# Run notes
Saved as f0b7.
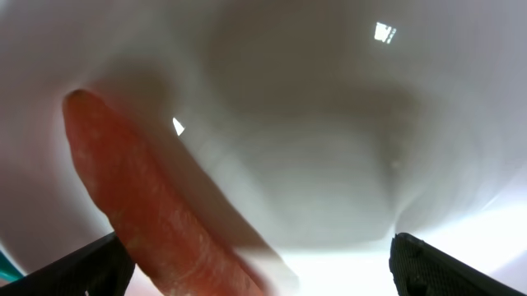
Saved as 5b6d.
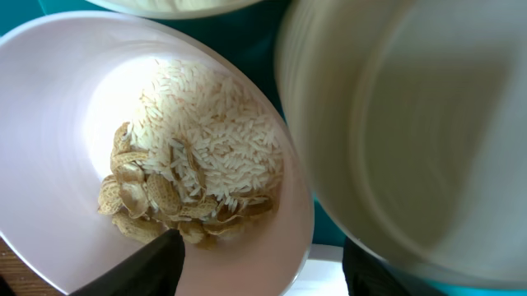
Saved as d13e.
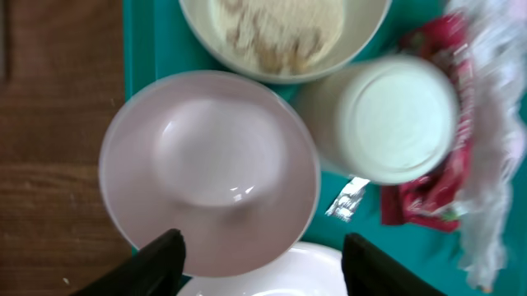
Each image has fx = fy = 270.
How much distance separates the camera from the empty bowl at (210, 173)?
19.2 centimeters.
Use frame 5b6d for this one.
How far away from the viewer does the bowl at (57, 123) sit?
10.5 centimeters.
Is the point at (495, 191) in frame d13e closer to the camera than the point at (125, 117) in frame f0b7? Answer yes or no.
No.
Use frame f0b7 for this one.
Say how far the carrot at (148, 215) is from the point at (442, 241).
11.2 centimeters.
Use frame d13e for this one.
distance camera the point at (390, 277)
6.2 centimeters.
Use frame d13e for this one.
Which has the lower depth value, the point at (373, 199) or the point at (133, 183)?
The point at (133, 183).
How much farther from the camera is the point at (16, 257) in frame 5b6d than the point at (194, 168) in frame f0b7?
9.8 centimeters.
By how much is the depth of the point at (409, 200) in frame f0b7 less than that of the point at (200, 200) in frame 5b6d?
2.3 centimeters.
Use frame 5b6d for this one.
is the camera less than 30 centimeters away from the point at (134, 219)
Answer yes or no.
Yes.
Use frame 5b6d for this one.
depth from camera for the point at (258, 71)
11.3 centimeters.
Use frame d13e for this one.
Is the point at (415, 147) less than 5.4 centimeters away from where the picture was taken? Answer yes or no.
No.
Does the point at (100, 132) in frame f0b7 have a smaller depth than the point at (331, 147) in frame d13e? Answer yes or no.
Yes.
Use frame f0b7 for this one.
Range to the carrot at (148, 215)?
7.8 centimeters.
